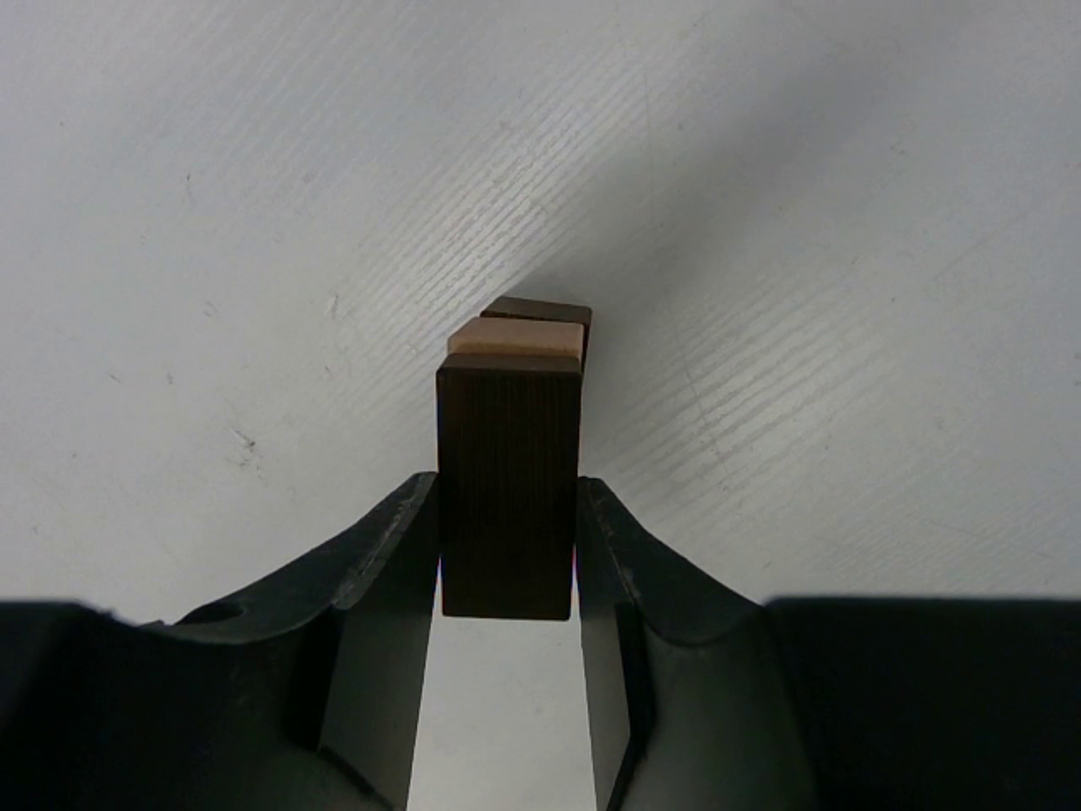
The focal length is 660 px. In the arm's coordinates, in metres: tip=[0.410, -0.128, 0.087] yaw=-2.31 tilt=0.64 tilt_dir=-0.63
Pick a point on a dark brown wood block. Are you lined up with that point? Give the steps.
Dark brown wood block: at (507, 490)
Spot straight below the gripper: (509, 490)
Error right in the image ≈ 0.000 m
Error up in the image ≈ 0.003 m
Image right, in the arm's axes = (cos(yaw), sin(yaw)) = (cos(-2.31), sin(-2.31)) = (-0.674, -0.739)
Image up, in the arm's axes = (-sin(yaw), cos(yaw)) = (0.739, -0.674)
Move = error right * image right + error up * image up = 0.000 * (-0.674, -0.739) + 0.003 * (0.739, -0.674) = (0.002, -0.002) m
Target = tip + move = (0.410, -0.128) + (0.002, -0.002) = (0.412, -0.130) m
Length of the move = sqrt(0.002^2 + (-0.002)^2) = 0.003 m
Lined up (within 0.02 m)? 0.003 < 0.02, so yes
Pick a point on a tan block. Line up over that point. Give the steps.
Tan block: at (516, 338)
Spot straight below the gripper: (509, 490)
Error right in the image ≈ 0.001 m
Error up in the image ≈ 0.033 m
Image right, in the arm's axes = (cos(yaw), sin(yaw)) = (cos(-2.31), sin(-2.31)) = (-0.674, -0.739)
Image up, in the arm's axes = (-sin(yaw), cos(yaw)) = (0.739, -0.674)
Move = error right * image right + error up * image up = 0.001 * (-0.674, -0.739) + 0.033 * (0.739, -0.674) = (0.024, -0.023) m
Target = tip + move = (0.410, -0.128) + (0.024, -0.023) = (0.434, -0.151) m
Length of the move = sqrt(0.024^2 + (-0.023)^2) = 0.033 m
Lined up before moving (within 0.02 m)? 0.033 >= 0.02, so no
